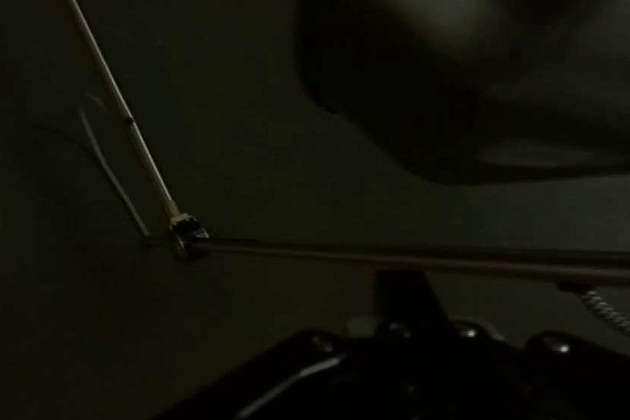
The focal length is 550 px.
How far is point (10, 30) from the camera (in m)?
0.824
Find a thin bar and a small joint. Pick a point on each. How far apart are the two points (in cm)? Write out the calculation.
Thin bar: pixel (109, 81), depth ≈ 68.3 cm
Small joint: pixel (186, 230), depth ≈ 64.4 cm
Offset across the image ≈ 21.3 cm
Depth offset = 68.3 − 64.4 = 3.9 cm
Distance = √(offset across the image² + depth offset²) = √(21.3² + 3.9²) = 21.7 cm
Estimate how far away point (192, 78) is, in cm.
86.4
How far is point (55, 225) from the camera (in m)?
0.810
